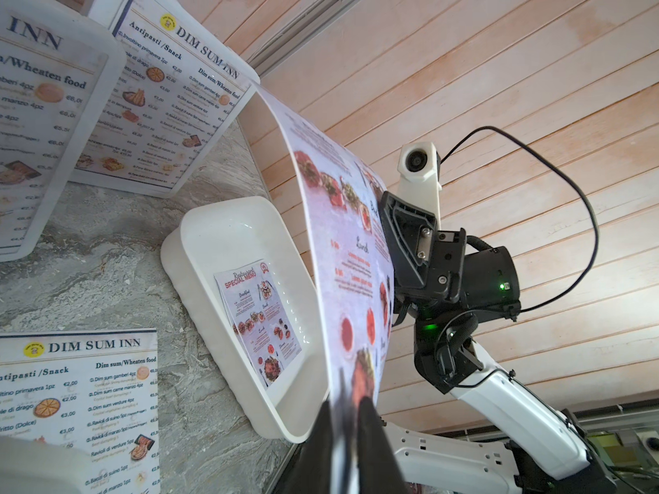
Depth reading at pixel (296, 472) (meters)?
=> Approximately 0.064 m
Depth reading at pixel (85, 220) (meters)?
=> Approximately 0.333 m
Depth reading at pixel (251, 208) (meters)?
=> Approximately 0.529 m
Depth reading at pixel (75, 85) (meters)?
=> Approximately 0.192 m
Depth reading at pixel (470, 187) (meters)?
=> Approximately 0.614 m
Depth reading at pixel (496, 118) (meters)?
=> Approximately 0.577 m
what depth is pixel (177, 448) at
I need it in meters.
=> Approximately 0.327 m
